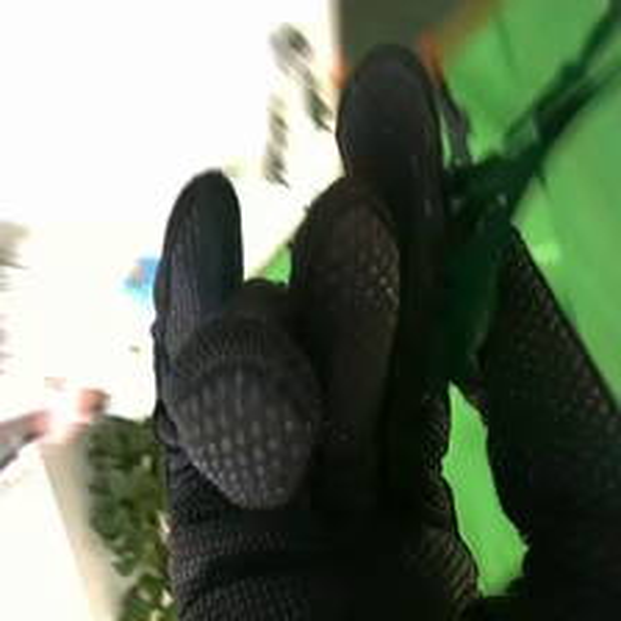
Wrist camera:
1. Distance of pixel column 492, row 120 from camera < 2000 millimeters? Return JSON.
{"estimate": true}
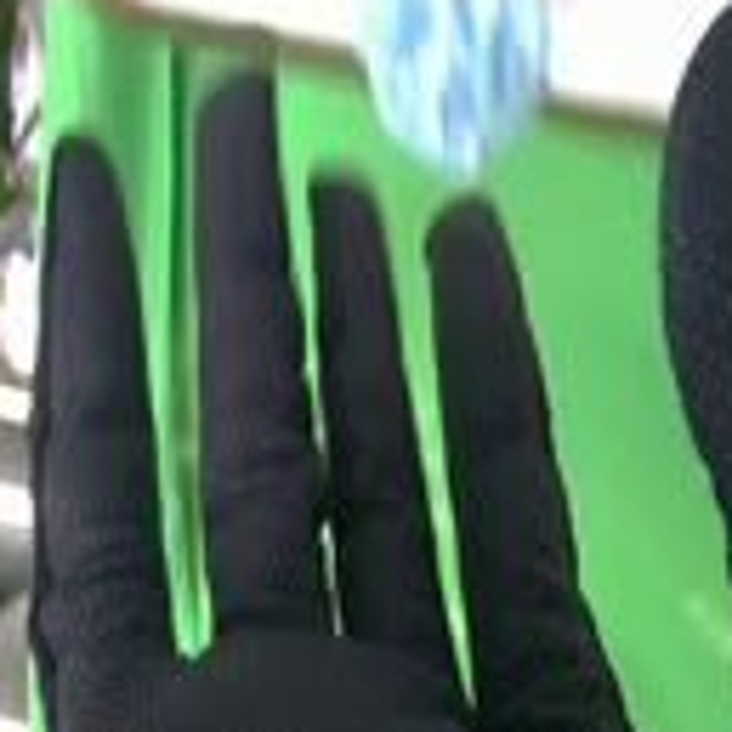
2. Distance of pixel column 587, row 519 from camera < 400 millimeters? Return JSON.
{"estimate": false}
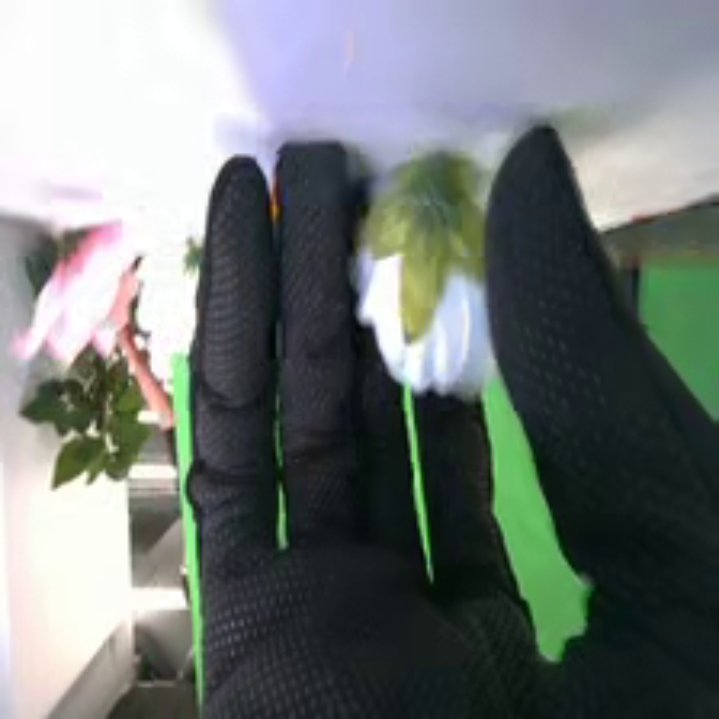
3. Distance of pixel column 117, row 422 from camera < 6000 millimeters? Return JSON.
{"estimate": true}
